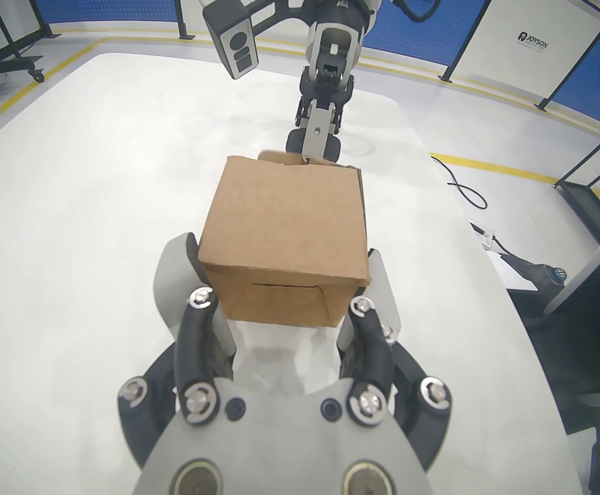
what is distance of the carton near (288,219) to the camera 11 cm.
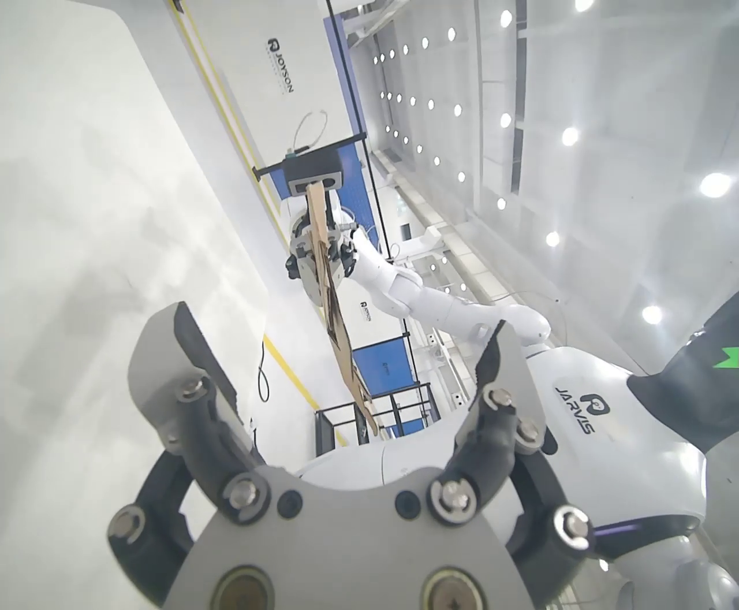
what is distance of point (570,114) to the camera 299 cm.
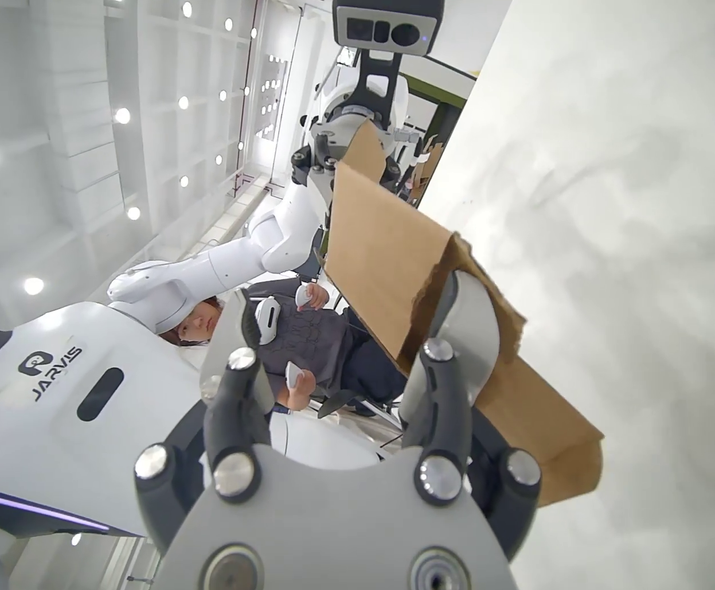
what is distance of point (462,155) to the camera 50 cm.
